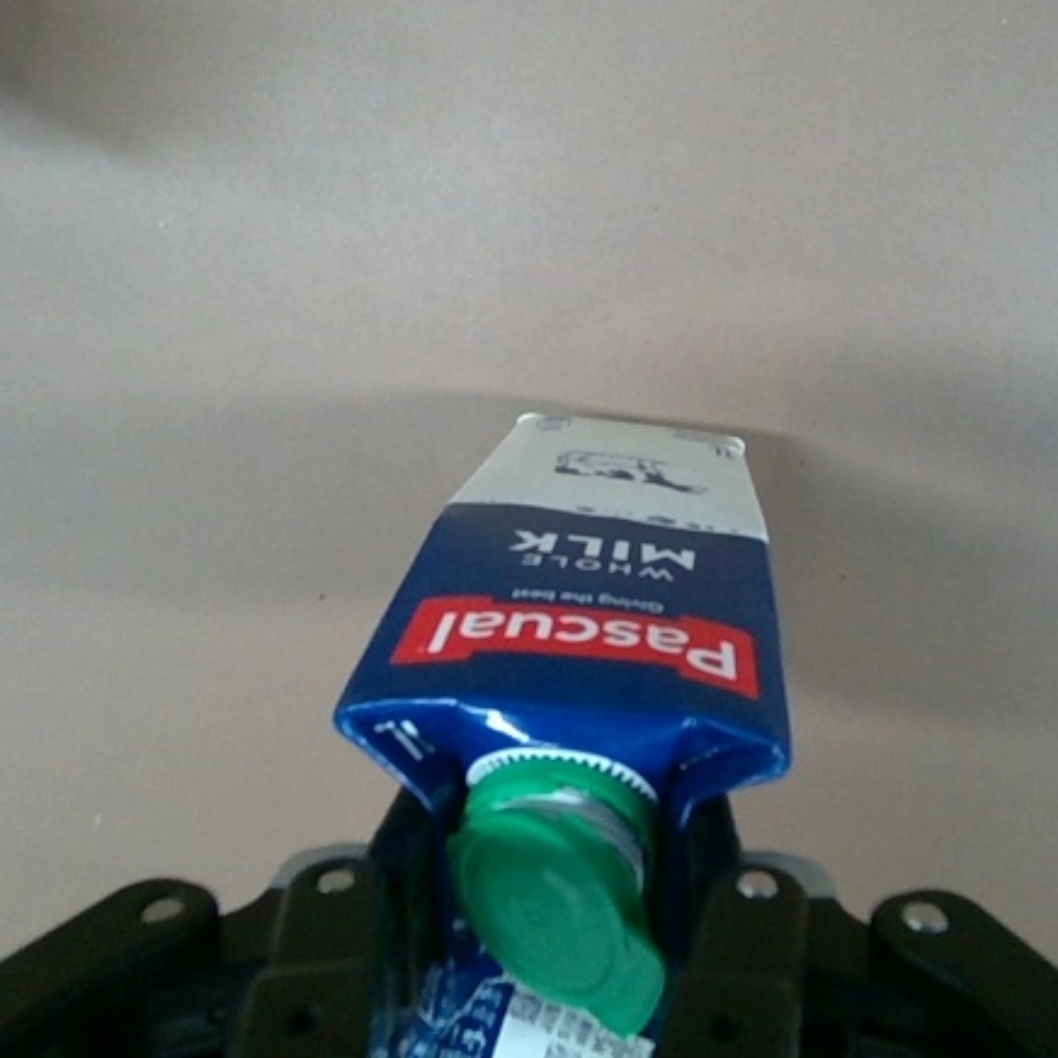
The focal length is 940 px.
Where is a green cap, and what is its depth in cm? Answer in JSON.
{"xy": [552, 845], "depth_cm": 12.4}
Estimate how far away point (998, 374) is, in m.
0.369
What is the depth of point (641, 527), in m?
0.207
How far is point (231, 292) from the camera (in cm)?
37.2
